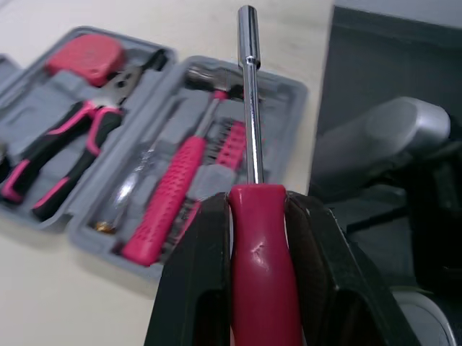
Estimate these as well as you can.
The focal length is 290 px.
object length the handle at column 143, row 248 (cm): 10
the handle at column 143, row 248 distance from viewpoint (cm): 17
